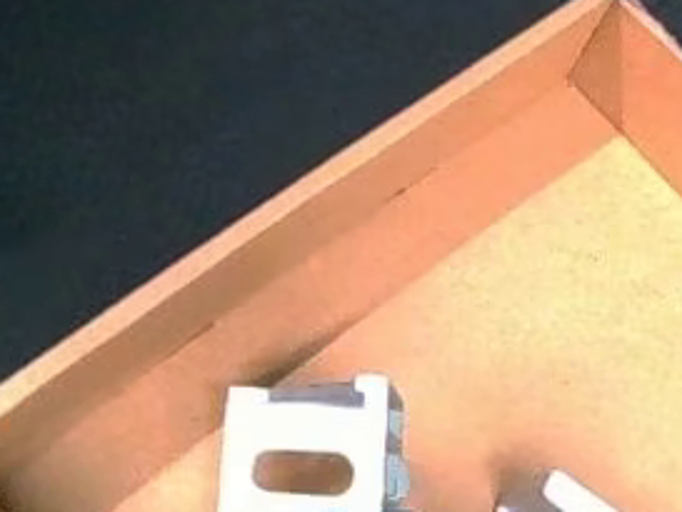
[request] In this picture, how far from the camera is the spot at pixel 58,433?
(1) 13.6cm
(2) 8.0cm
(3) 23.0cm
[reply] 3
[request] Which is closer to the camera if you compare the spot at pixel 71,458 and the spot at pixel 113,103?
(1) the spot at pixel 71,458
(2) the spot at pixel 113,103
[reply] 1
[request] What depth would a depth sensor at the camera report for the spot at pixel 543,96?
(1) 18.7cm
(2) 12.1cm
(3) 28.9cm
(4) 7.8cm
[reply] 3
